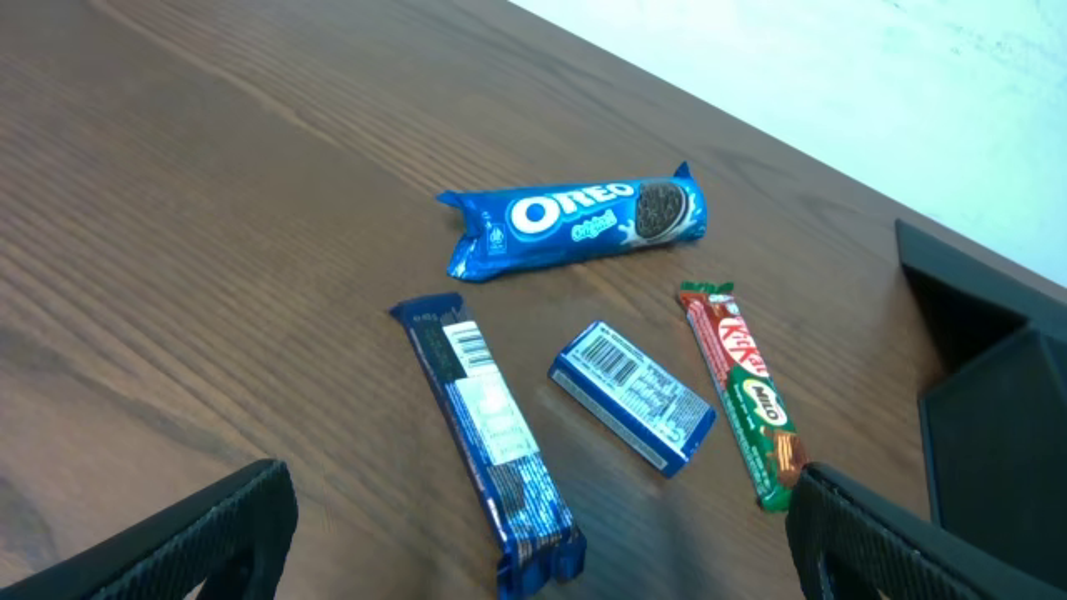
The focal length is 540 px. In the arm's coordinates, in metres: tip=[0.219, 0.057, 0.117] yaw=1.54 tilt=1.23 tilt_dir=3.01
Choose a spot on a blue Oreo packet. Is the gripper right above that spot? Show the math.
Blue Oreo packet: pixel (546, 225)
Where the gripper would land: below the picture
Error right in the picture ≈ 0.031 m
Error up in the picture ≈ 0.194 m
Picture right, in the arm's axes = (cos(yaw), sin(yaw)) = (cos(1.54), sin(1.54)) = (0.031, 1.000)
Picture up, in the arm's axes = (-sin(yaw), cos(yaw)) = (-1.000, 0.031)
Move = error right × picture right + error up × picture up = 0.031 × (0.031, 1.000) + 0.194 × (-1.000, 0.031) = (-0.193, 0.037) m
New position = tip + move = (0.219, 0.057) + (-0.193, 0.037) = (0.026, 0.094) m
Distance to move = √((-0.193)² + 0.037²) = 0.197 m
Lined up (within 0.02 m)? 0.197 ≥ 0.02, so no
